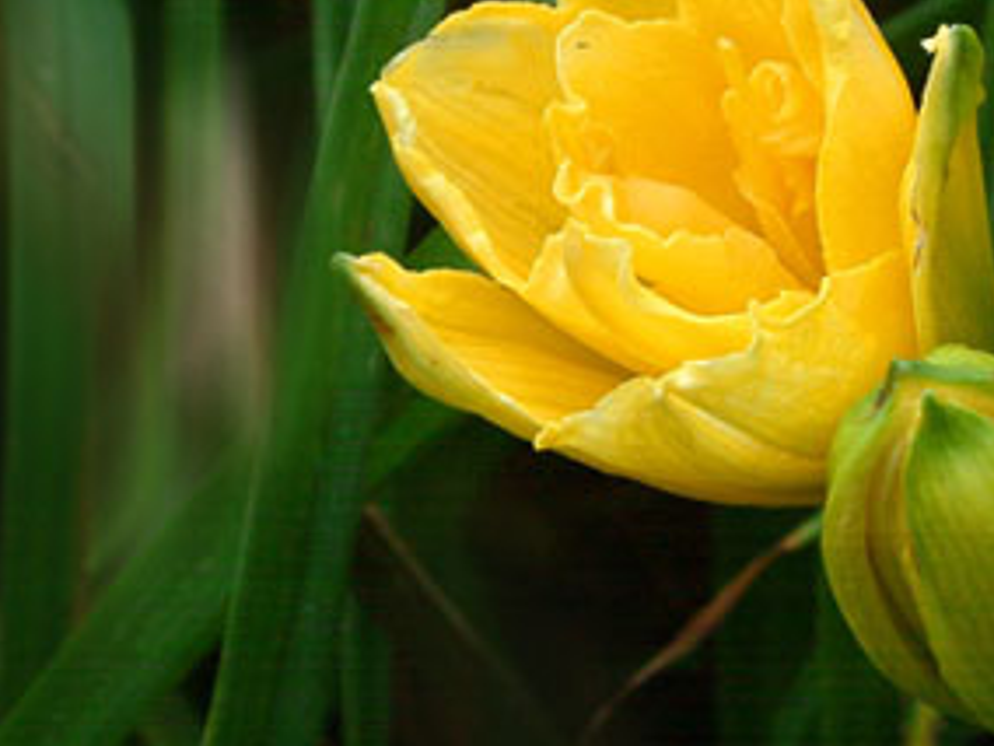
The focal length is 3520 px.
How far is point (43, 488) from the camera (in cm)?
47.2
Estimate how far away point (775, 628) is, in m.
0.468
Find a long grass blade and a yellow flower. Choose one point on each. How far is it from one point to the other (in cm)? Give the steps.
Long grass blade: at (295, 509), depth ≈ 46.6 cm
Yellow flower: at (684, 201), depth ≈ 42.3 cm
Difference across the image ≈ 6.4 cm
Depth difference = 46.6 - 42.3 = 4.3 cm
Distance = sqrt(difference across the image^2 + depth difference^2) = sqrt(6.4^2 + 4.3^2) = 7.7 cm
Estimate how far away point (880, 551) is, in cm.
40.4
